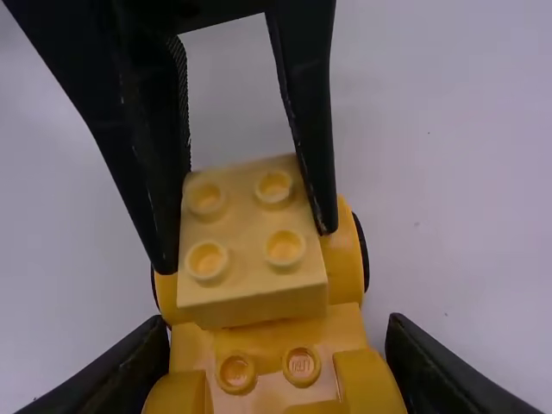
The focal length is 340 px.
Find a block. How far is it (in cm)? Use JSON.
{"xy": [252, 267], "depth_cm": 7.5}
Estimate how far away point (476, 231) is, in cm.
12.3
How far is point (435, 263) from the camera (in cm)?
11.7
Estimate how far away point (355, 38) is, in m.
0.20
